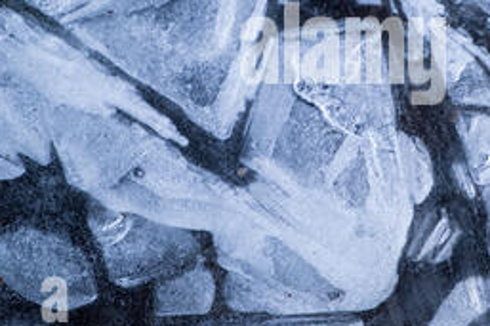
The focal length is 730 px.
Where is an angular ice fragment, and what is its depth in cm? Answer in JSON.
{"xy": [325, 203], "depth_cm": 33.2}
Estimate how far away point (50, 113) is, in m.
0.32
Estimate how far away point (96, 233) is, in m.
0.33
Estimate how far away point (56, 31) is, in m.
0.31
